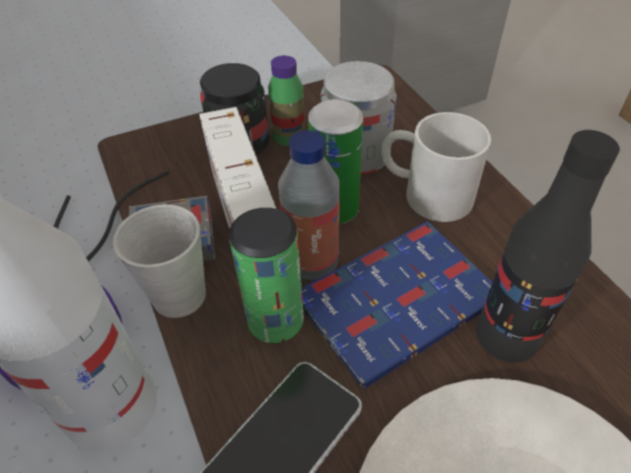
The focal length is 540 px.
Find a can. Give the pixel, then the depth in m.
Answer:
(268, 272), 0.424 m

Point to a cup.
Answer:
(160, 244)

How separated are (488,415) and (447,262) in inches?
6.43

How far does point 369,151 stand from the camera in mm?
628

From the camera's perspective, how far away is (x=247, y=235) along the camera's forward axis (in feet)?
1.379

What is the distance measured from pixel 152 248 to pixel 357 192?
0.217 meters

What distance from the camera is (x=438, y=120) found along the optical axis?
0.594 m

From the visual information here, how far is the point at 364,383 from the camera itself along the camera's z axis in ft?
1.532

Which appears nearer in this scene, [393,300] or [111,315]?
[111,315]

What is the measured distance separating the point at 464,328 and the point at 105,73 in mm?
641

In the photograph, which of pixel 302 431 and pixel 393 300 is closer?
pixel 302 431

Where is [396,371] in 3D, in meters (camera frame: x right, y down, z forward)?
(0.074, 0.122, 0.486)

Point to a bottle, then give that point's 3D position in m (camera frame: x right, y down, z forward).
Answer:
[546, 252], at (0.167, 0.012, 0.381)

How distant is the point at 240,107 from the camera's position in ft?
2.050

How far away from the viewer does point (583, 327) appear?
50.9cm

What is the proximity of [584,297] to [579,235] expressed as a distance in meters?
0.194

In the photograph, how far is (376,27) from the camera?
1.696 metres

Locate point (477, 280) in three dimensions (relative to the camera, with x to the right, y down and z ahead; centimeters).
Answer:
(16.4, 4.4, 53.5)

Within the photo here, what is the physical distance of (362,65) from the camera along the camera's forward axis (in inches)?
24.52

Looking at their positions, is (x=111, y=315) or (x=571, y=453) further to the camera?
(x=571, y=453)
